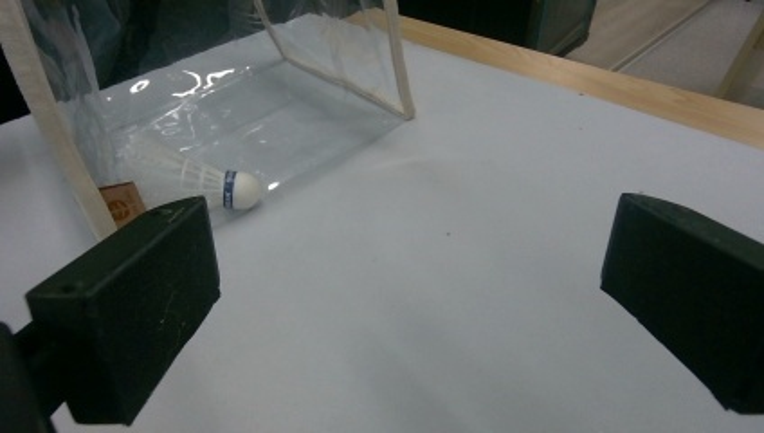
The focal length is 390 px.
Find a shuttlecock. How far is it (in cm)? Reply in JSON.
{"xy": [220, 184], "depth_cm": 25.6}
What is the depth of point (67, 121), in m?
0.19
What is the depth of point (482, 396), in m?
0.17
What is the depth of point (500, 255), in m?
0.23
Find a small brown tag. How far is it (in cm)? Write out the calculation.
Pixel: (121, 204)
Endpoints: (108, 208), (137, 194)
Size in pixels = √((137 − 108)² + (208 − 194)²) = 32 px
Physical size ≈ 1.7 cm
Depth = focal length × physical size ÷ size in pixels = 390 × 1.7 ÷ 32 = 20.7 cm
